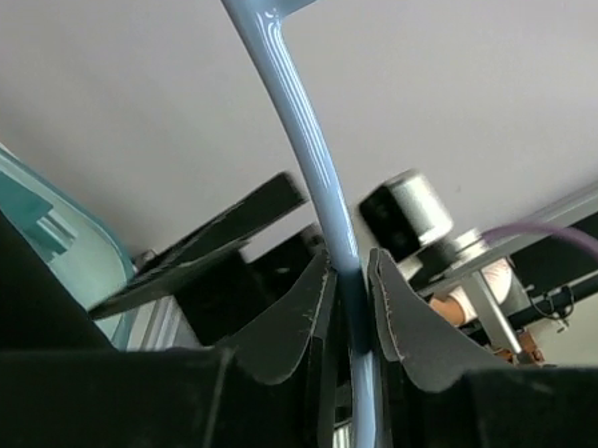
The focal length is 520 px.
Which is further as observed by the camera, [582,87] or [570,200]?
[570,200]

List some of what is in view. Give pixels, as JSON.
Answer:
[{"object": "light blue hanger", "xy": [296, 128]}]

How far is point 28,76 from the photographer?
69.0 centimetres

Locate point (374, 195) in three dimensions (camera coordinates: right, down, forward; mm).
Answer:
(41, -16, 282)

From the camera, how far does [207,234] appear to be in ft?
0.923

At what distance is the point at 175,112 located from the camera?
718 millimetres

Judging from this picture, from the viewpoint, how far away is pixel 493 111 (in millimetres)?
711

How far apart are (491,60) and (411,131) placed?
0.145 m

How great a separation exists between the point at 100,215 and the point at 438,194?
514mm

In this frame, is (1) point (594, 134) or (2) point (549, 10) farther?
(1) point (594, 134)

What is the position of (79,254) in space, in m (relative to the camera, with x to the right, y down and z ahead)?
(-0.255, 0.034, 0.637)

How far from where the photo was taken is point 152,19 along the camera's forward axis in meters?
0.645

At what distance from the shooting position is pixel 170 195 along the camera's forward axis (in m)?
0.796

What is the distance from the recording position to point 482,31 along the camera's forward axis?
645 mm

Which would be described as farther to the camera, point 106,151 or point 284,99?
point 106,151

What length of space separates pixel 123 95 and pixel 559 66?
0.590 meters

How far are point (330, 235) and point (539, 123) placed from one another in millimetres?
706

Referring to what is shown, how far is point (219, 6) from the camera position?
0.635 m
